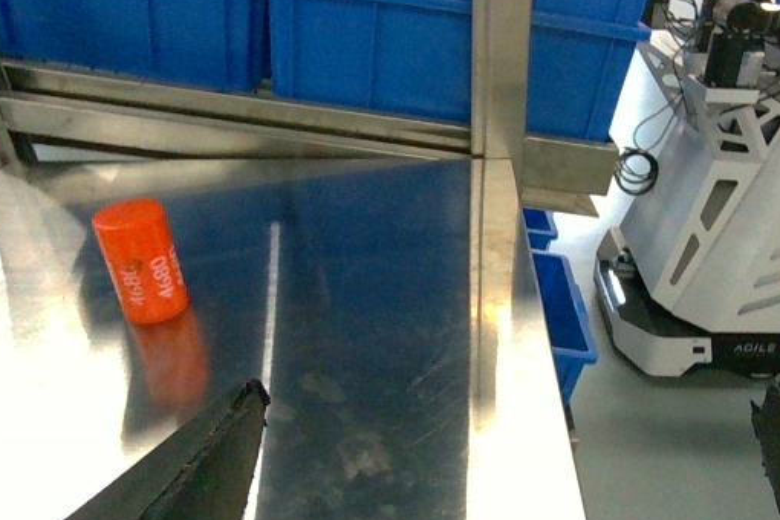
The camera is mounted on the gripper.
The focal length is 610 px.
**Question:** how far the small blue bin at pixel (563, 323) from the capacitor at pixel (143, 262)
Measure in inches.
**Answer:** 35.1 in or so.

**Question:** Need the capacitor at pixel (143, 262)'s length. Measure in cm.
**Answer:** I make the capacitor at pixel (143, 262) about 9.4 cm.

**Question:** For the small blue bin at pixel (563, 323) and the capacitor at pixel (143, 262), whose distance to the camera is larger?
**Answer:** The small blue bin is further.

